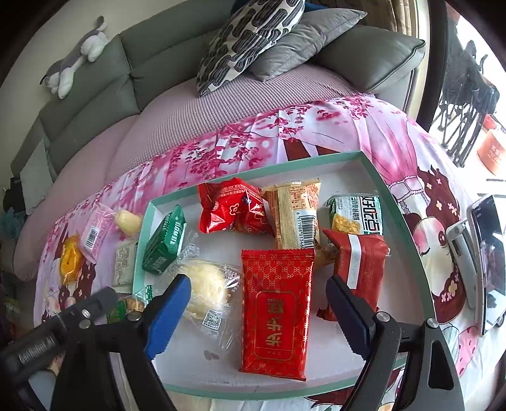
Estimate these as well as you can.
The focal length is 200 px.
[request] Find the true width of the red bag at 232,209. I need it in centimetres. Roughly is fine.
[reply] The red bag at 232,209: about 6 cm.
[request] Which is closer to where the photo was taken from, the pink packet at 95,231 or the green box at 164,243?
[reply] the green box
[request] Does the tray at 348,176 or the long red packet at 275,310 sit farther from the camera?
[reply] I'd go with the tray.
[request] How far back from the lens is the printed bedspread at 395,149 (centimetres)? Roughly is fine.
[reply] It's about 23 cm away.
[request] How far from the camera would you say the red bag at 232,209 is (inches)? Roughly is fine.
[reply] Estimated at 7 in.
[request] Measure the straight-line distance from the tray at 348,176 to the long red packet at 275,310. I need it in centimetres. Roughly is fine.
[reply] Around 18 cm.
